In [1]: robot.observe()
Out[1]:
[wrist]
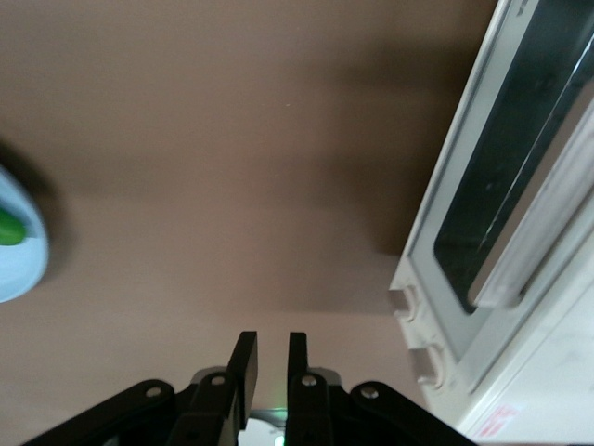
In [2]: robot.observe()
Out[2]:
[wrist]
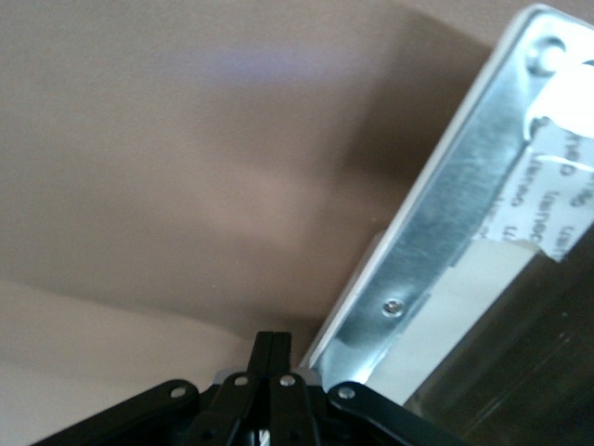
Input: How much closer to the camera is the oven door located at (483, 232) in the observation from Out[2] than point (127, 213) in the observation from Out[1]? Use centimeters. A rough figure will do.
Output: 28 centimeters
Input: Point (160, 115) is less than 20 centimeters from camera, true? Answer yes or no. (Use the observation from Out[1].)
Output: No
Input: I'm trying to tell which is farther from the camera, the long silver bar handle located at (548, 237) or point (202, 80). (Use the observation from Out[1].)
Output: Point (202, 80)
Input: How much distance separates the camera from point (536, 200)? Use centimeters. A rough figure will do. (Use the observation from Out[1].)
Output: 18 centimeters
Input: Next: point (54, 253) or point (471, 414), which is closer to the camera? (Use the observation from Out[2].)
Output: Point (54, 253)
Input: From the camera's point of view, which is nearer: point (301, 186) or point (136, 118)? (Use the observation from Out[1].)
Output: Point (136, 118)
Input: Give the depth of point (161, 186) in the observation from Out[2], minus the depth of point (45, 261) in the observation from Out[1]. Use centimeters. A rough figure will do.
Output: -24 centimeters
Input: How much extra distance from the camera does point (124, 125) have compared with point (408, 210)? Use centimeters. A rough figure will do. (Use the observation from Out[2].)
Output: 3 centimeters
